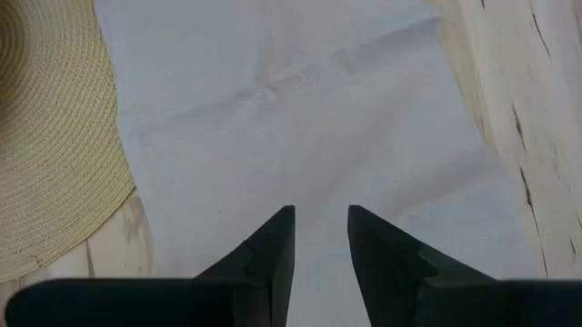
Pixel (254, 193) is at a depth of 20.1 cm.
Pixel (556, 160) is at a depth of 18.0 cm.
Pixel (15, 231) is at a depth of 22.1 cm.
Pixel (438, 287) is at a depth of 5.3 cm.
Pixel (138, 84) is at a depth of 22.0 cm.
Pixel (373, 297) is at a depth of 8.1 cm.
